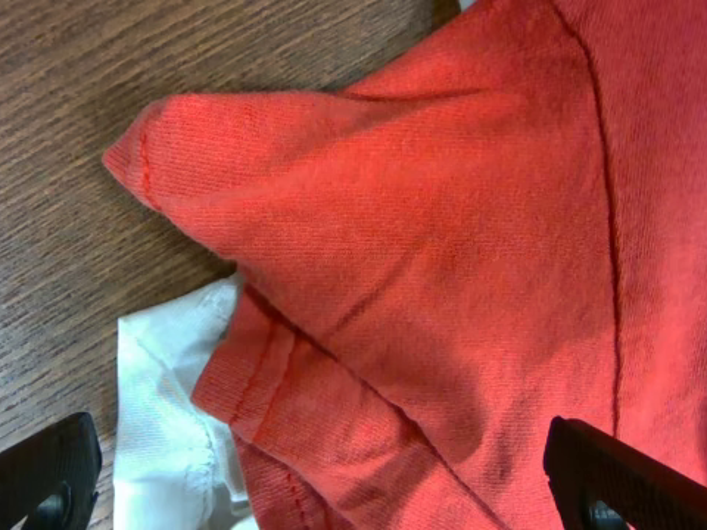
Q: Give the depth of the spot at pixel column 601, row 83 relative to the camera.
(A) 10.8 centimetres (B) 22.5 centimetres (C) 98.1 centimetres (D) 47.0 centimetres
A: A
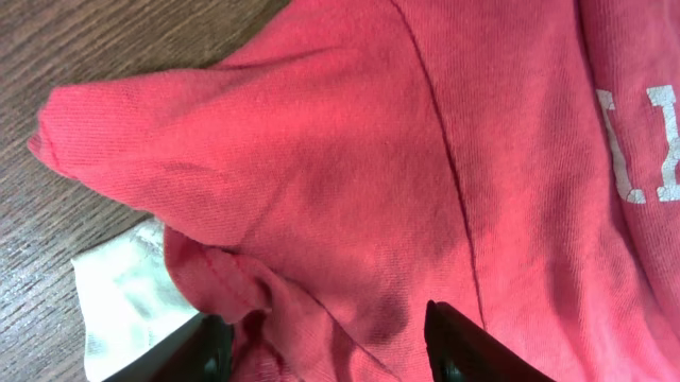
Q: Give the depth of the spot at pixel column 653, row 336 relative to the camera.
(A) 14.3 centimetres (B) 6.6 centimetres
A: A
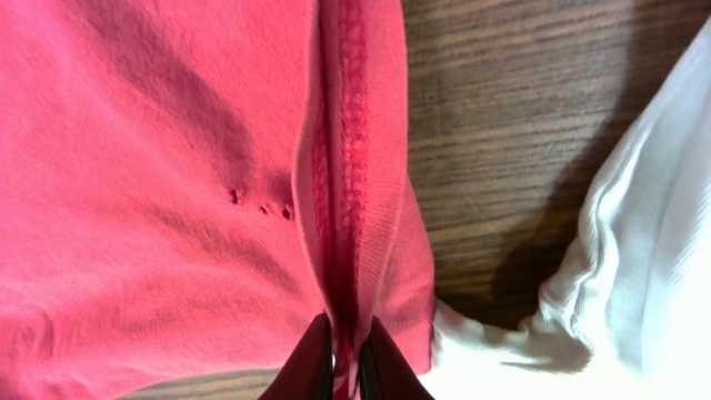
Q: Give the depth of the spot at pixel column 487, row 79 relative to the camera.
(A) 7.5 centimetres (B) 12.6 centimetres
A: A
